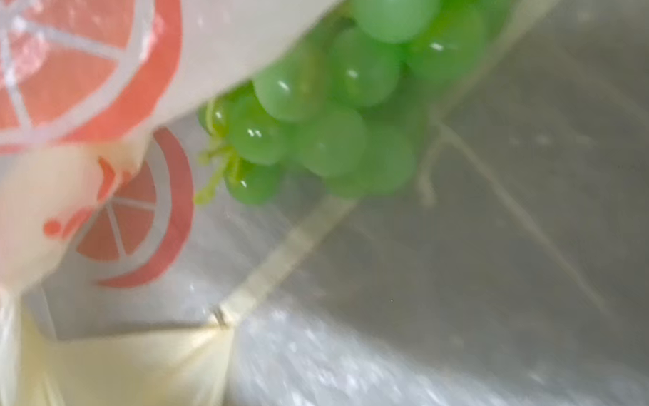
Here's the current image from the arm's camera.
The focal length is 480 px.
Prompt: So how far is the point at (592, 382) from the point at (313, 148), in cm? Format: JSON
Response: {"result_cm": 9.7}

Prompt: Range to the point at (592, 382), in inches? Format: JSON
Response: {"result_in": 5.9}

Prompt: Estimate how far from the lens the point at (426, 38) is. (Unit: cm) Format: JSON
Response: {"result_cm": 11.3}

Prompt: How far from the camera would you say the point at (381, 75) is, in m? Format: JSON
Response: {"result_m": 0.113}

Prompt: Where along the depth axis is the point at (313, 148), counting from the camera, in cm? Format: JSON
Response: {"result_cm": 11.9}

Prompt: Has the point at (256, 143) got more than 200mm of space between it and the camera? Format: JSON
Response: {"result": false}

